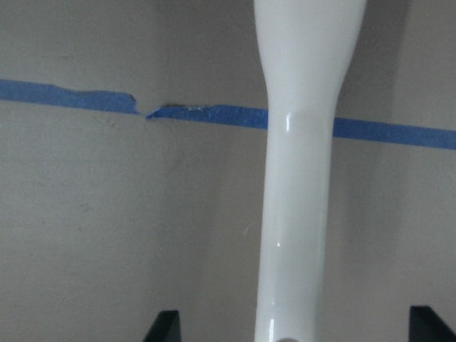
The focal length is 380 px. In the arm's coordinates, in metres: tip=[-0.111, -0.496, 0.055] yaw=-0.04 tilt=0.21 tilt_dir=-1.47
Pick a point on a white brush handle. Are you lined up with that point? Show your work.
White brush handle: pixel (308, 21)
Spot straight below the gripper: (291, 317)
Offset right in the image ≈ 0.004 m
Offset up in the image ≈ 0.115 m
Image right, in the arm's axes = (cos(yaw), sin(yaw)) = (cos(-0.04), sin(-0.04)) = (0.999, -0.040)
Image up, in the arm's axes = (-sin(yaw), cos(yaw)) = (0.040, 0.999)
Move = offset right * image right + offset up * image up = 0.004 * (0.999, -0.040) + 0.115 * (0.040, 0.999) = (0.009, 0.115) m
Target = tip + move = (-0.111, -0.496) + (0.009, 0.115) = (-0.102, -0.381) m
Length of the move = sqrt(0.009^2 + 0.115^2) = 0.115 m
Lined up (within 0.02 m)? 0.115 >= 0.02, so no
